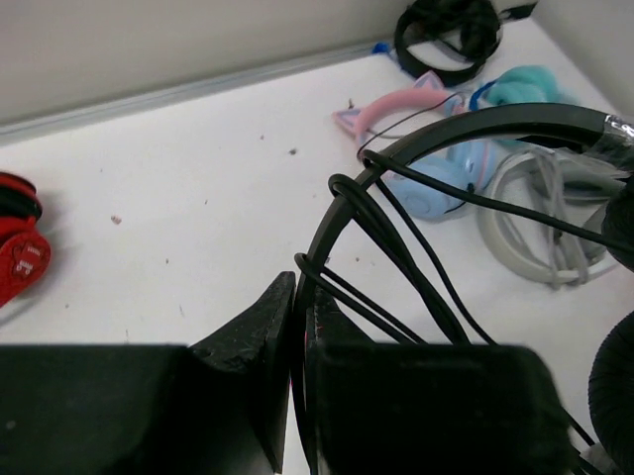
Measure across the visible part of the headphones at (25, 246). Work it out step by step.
Real size ≈ 12.8 cm
Opposite edges: (25, 180), (25, 288)
Size in pixels = 288 - 180 = 108 px
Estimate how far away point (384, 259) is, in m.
0.49
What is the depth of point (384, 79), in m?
0.63
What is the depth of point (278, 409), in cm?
8.4
